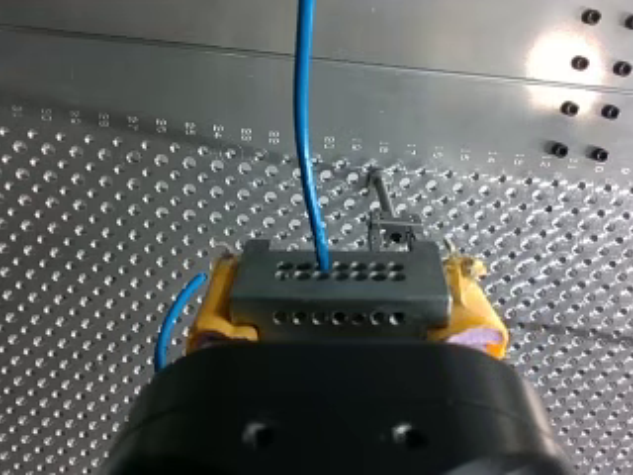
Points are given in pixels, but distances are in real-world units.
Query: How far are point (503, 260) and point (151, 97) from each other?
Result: Point (503, 260) and point (151, 97) sit about 290 mm from each other.
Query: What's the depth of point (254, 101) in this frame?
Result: In this image, the depth of point (254, 101) is roughly 427 mm.
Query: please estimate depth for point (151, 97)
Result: The distance between the lens and point (151, 97) is 428 mm.
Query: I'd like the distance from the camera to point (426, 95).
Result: The depth of point (426, 95) is 423 mm.
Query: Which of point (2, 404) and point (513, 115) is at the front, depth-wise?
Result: From the camera's viewpoint, the closer of point (2, 404) and point (513, 115) is point (513, 115).
